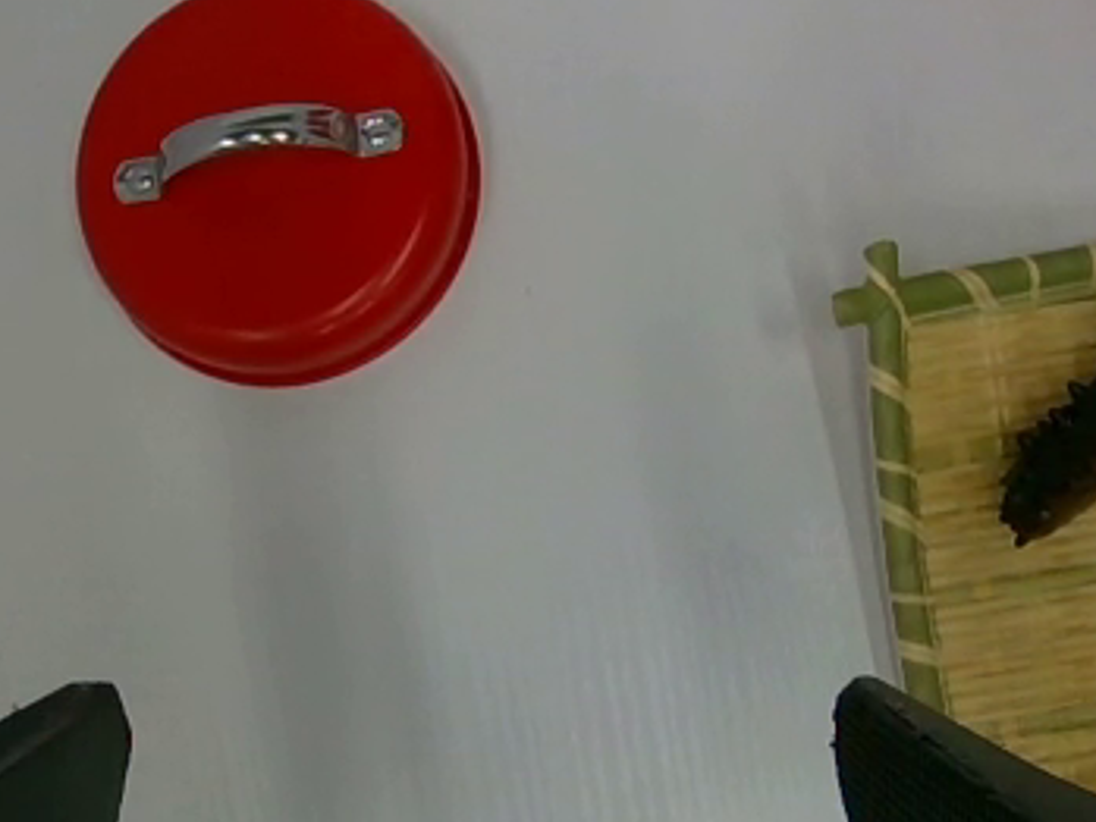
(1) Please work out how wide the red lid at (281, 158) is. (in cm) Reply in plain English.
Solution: Measured across, the red lid at (281, 158) comes to 10.8 cm.
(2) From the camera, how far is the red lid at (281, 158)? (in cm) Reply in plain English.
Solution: Relative to the camera, the red lid at (281, 158) sits at a depth of 31.5 cm.
